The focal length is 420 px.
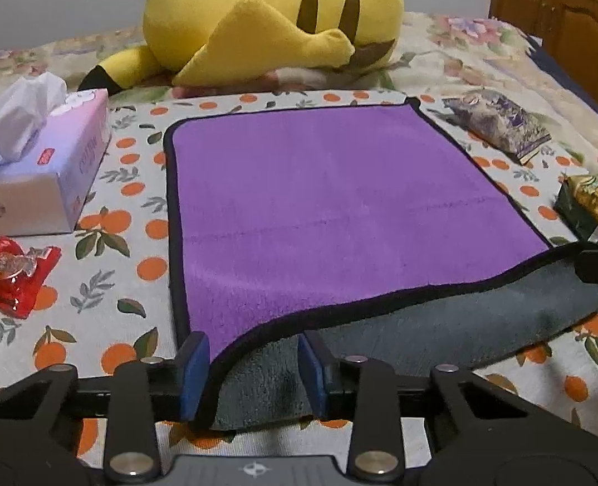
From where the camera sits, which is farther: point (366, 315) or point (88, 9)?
point (88, 9)

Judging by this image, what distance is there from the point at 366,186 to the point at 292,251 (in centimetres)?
10.2

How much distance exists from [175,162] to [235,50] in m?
0.196

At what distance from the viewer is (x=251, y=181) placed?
0.334 metres

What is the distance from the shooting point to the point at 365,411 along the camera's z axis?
3.04 inches

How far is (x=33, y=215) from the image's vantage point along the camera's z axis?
0.852 feet

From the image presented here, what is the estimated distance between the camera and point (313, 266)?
0.881ft

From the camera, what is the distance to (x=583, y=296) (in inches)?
9.45

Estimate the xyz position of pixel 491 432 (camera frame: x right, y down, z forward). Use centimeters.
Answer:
(3.7, 3.5, 6.6)

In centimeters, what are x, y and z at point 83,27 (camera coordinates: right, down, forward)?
(-81.8, -85.0, 129.3)

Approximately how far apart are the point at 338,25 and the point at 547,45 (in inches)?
53.70

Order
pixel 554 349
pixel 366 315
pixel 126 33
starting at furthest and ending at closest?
pixel 126 33
pixel 554 349
pixel 366 315

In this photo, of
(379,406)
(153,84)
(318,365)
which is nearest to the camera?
(379,406)

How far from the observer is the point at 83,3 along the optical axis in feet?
4.032

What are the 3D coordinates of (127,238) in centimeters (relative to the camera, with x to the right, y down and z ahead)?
(-12.3, -0.3, 27.9)

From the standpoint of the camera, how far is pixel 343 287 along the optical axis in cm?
25.8

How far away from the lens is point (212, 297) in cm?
23.2

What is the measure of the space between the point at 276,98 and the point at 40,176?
0.305 m

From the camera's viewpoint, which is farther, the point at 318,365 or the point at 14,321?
the point at 14,321

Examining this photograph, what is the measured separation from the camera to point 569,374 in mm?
216

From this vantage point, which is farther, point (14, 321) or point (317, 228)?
point (317, 228)

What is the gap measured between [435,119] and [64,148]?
0.406m

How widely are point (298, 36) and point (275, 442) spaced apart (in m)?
0.451
